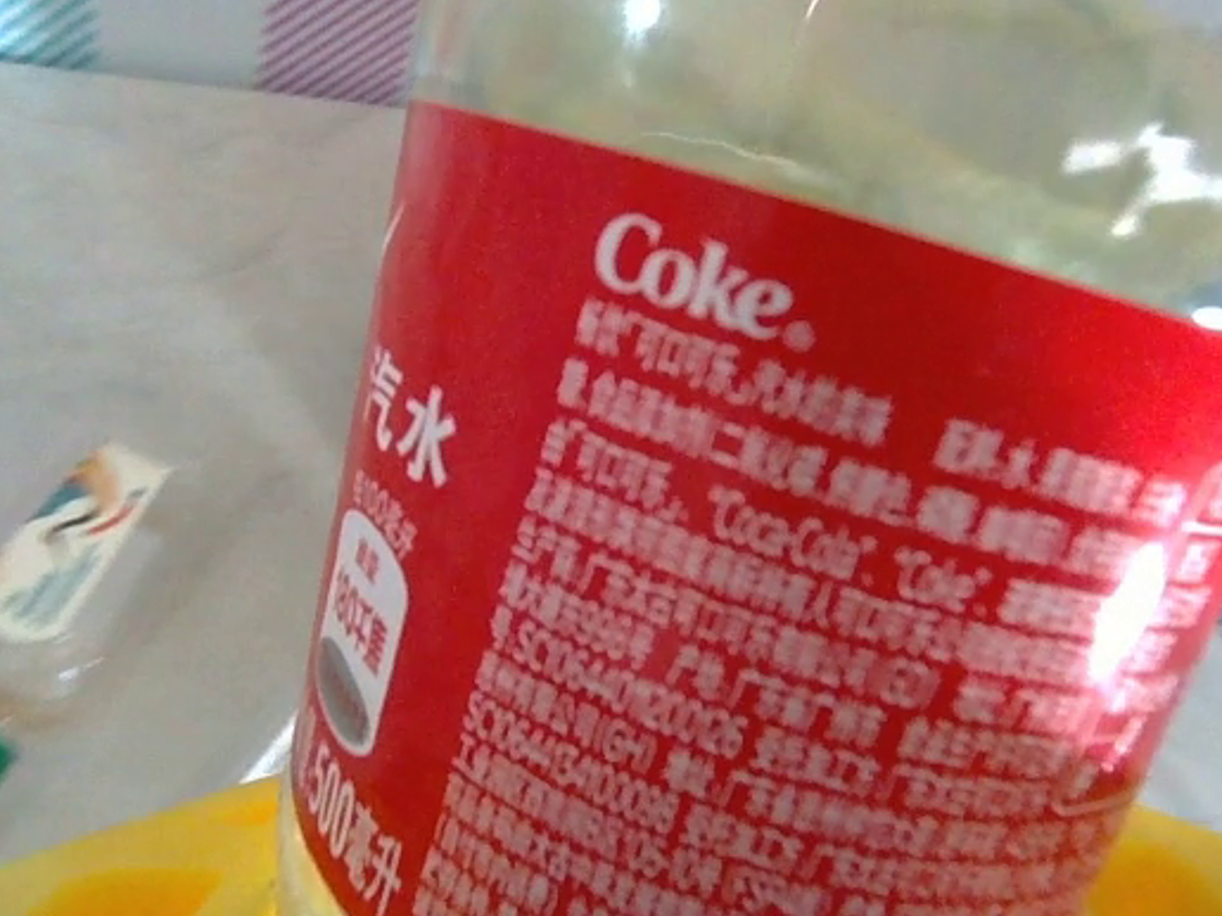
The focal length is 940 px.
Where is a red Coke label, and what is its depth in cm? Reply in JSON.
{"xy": [793, 546], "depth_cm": 4.7}
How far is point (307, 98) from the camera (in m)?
0.566
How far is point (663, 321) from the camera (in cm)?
4.8
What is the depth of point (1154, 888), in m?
0.064
